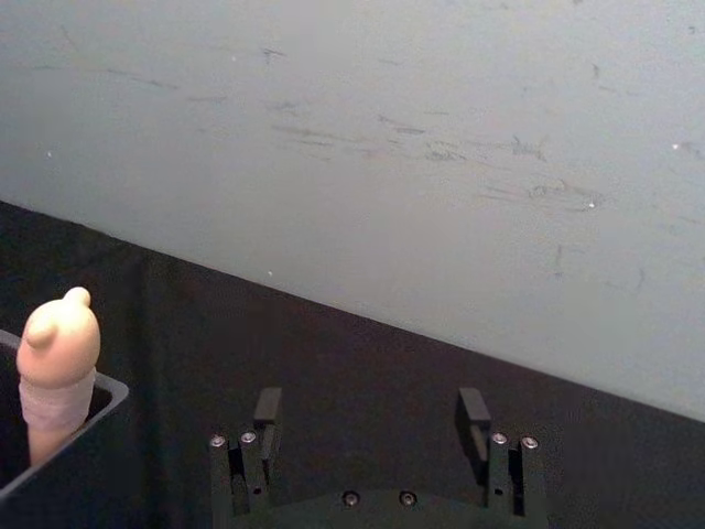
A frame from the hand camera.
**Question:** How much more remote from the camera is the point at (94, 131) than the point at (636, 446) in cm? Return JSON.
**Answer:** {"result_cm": 13.3}

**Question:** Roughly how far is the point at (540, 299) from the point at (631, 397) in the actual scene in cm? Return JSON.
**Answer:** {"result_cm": 12.0}

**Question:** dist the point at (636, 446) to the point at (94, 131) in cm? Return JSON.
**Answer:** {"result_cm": 57.2}

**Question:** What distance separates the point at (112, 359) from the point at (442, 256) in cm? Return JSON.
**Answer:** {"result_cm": 27.6}

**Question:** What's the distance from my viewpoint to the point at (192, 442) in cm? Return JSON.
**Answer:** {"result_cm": 27.7}

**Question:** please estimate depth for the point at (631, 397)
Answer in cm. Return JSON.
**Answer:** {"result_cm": 37.1}

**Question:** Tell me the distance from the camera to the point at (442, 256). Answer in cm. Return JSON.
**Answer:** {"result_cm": 37.8}

